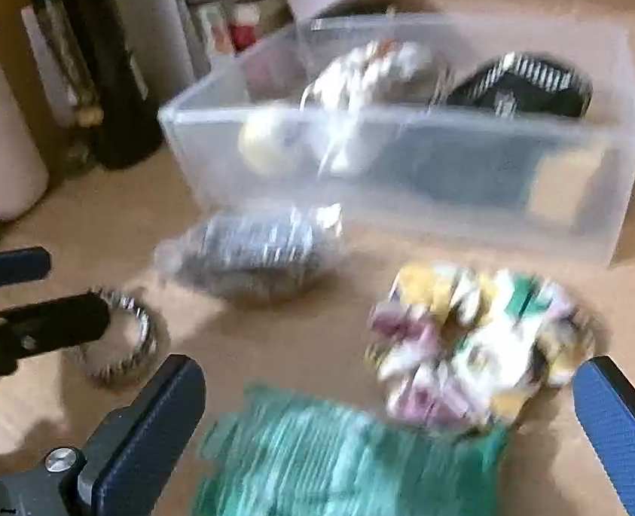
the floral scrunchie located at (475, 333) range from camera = 16.3 cm
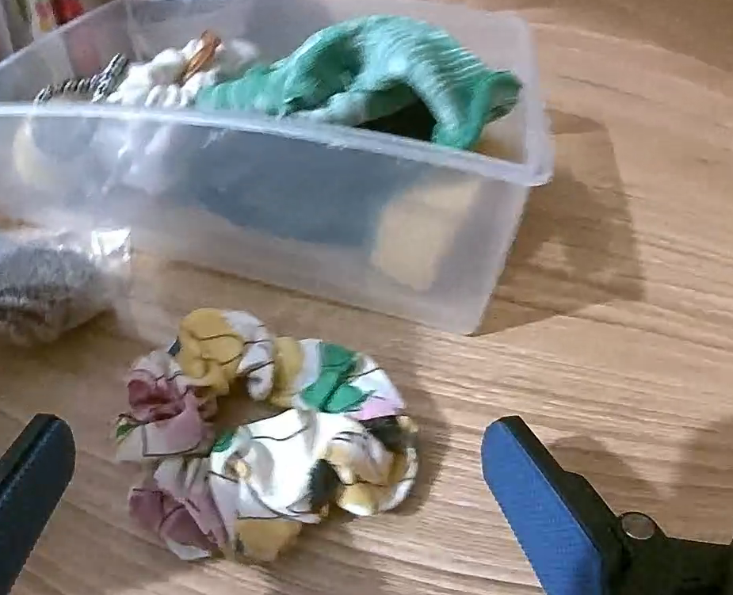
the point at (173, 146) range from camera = 14.3 cm
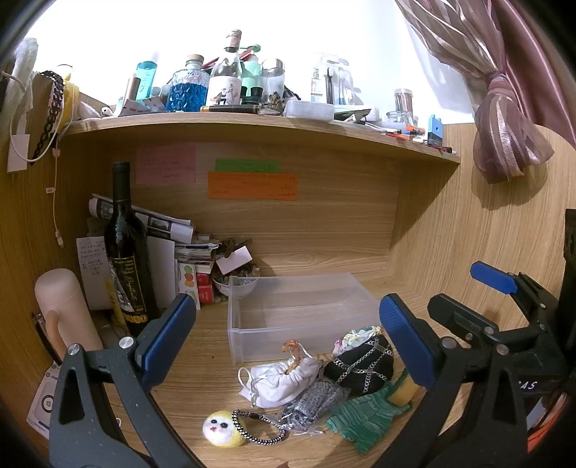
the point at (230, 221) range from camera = 50.3 cm
